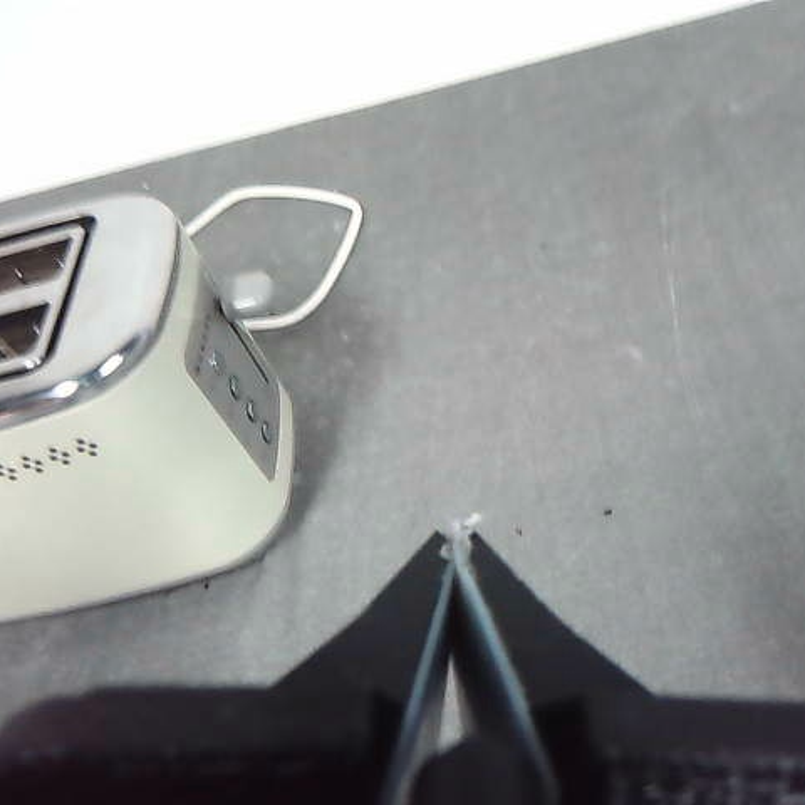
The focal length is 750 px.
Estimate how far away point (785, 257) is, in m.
0.53
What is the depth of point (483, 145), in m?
0.69
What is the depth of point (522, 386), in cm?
50.7
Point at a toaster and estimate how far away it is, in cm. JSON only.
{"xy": [106, 426], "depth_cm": 34.5}
